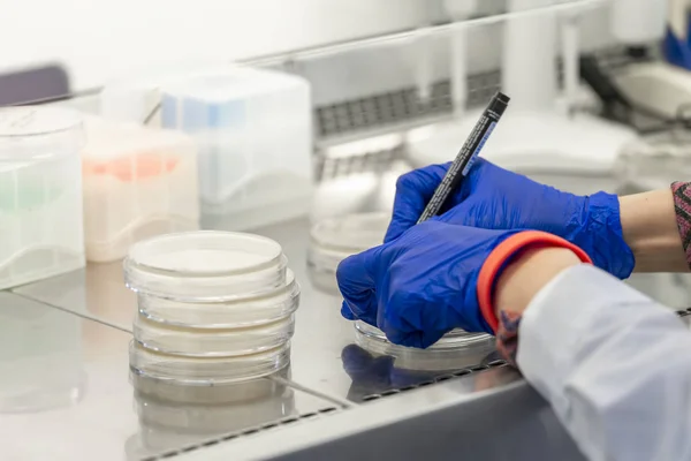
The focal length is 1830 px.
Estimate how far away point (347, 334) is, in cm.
108.4
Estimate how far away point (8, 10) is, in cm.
162.5
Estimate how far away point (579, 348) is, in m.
0.912
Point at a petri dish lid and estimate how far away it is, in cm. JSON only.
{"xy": [225, 309], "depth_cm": 101.0}
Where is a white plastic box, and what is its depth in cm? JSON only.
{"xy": [247, 142], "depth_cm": 129.2}
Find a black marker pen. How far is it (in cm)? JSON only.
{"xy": [467, 155], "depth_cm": 112.6}
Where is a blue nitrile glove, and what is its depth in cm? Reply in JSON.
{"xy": [518, 210], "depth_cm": 112.0}
